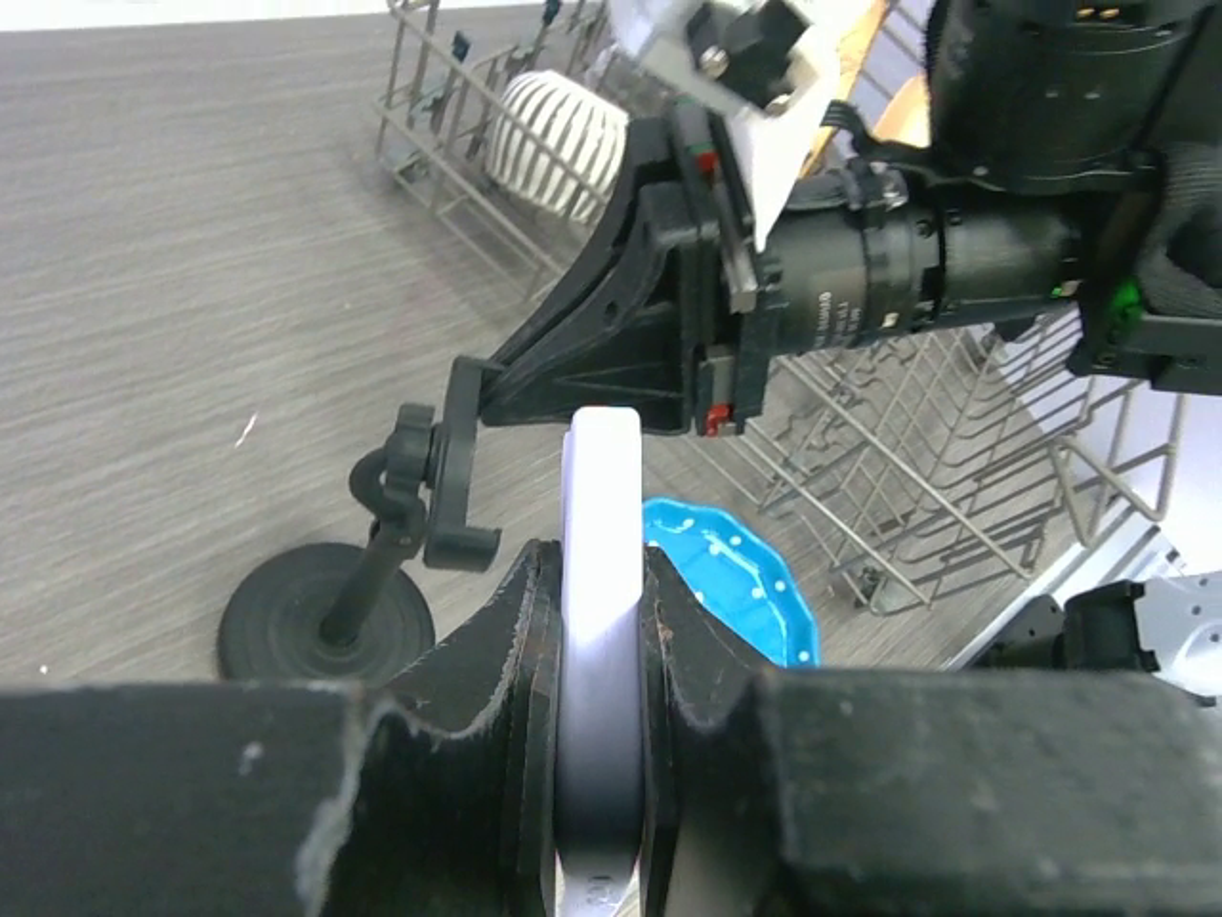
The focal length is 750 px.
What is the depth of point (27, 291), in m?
0.43
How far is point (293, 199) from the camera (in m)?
0.52
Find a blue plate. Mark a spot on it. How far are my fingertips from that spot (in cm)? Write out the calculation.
Where the fingertips would meet: at (595, 554), depth: about 14.9 cm
Blue plate: at (728, 564), depth: about 52.6 cm
Ahead = object depth - fingertip depth = 52.6 - 14.9 = 37.7 cm
Right of the fingertips: about 8.4 cm
Down from the fingertips: about 5.3 cm
Distance = sqrt(ahead^2 + right^2 + down^2) = sqrt(37.7^2 + 8.4^2 + 5.3^2) = 39.0 cm
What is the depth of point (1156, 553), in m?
0.74
